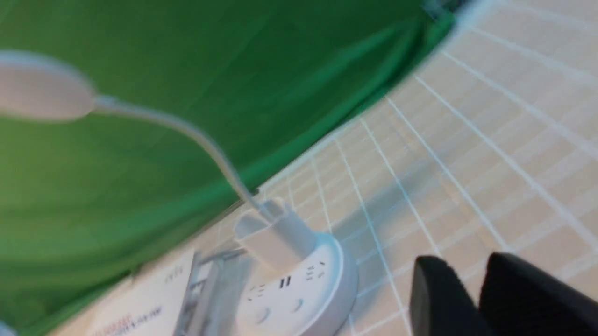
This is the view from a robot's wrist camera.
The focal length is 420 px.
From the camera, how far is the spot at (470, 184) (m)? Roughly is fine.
Its depth is about 0.41 metres.
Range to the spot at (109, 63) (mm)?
The camera is 609 millimetres from the spot at (109, 63).
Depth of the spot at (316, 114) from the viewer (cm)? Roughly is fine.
It's 68 centimetres away.
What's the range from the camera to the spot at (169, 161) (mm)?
The spot at (169, 161) sits about 701 millimetres away.
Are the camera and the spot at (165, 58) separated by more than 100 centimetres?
nope
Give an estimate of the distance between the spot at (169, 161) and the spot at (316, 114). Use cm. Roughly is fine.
I get 25 centimetres.
